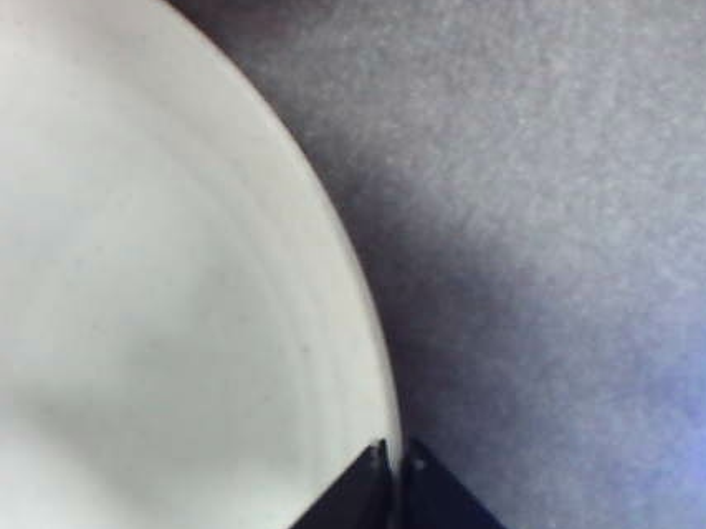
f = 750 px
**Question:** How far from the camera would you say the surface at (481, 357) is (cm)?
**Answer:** About 15.6 centimeters.

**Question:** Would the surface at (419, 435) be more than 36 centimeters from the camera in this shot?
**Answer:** No

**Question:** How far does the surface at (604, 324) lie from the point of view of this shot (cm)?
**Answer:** The surface at (604, 324) sits about 15.3 centimeters away.

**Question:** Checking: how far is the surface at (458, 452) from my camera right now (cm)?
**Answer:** Around 15.6 centimeters.

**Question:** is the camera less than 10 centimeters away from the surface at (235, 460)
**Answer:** No

